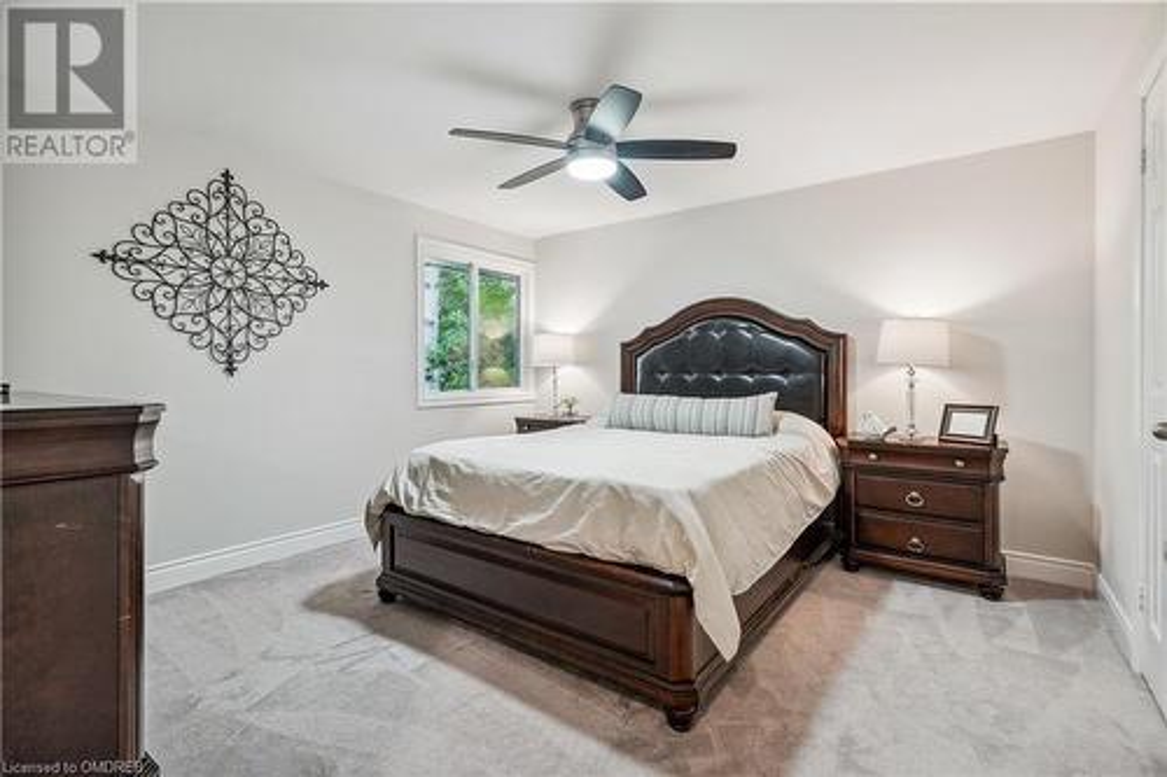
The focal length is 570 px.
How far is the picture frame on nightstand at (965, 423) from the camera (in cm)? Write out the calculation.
Opposite edges: (940, 423), (997, 423)
Real size ≈ 32.2 cm
Size in pixels = 997 - 940 = 57 px
Depth = focal length · real size / size in pixels = 570 · 32.2 / 57 = 322.0 cm
